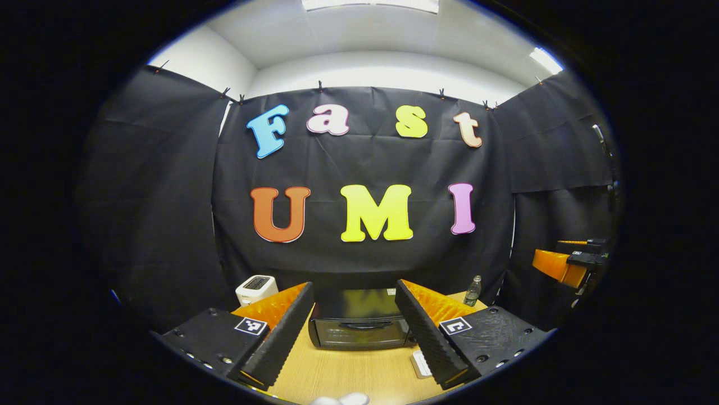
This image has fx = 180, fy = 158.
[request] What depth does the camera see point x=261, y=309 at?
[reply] Looks like 8.5 cm.
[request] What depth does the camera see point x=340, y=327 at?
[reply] Looks like 35.3 cm.
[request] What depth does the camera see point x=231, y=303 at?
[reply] Looks like 68.0 cm.
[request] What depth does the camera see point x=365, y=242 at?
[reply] Looks like 76.1 cm.
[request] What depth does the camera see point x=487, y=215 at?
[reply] Looks like 78.6 cm.
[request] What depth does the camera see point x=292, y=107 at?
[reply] Looks like 80.6 cm.
